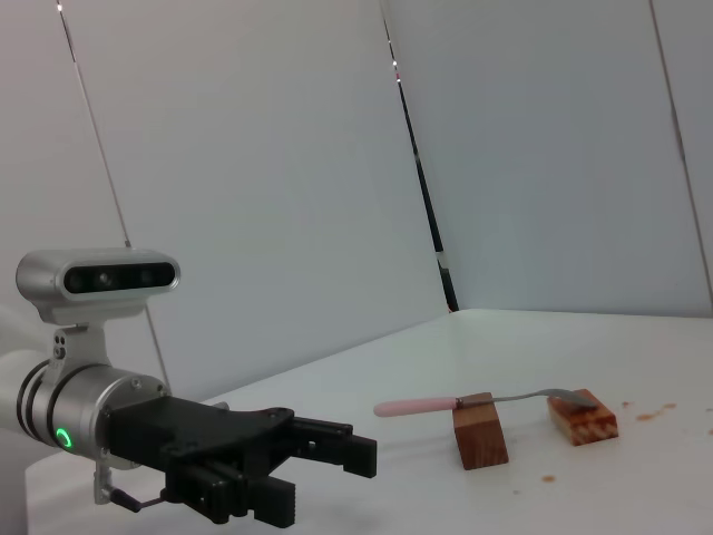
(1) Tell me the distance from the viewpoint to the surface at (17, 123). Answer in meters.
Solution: Its depth is about 0.729m.
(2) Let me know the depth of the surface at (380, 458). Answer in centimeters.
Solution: Maybe 49.1cm.
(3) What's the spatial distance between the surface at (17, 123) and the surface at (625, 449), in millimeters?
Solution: It comes to 672mm.
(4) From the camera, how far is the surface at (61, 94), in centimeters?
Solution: Depth: 74.8cm.
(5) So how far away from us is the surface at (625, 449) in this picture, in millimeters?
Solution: It's roughly 415mm from the lens.
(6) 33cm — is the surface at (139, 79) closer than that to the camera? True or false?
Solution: false
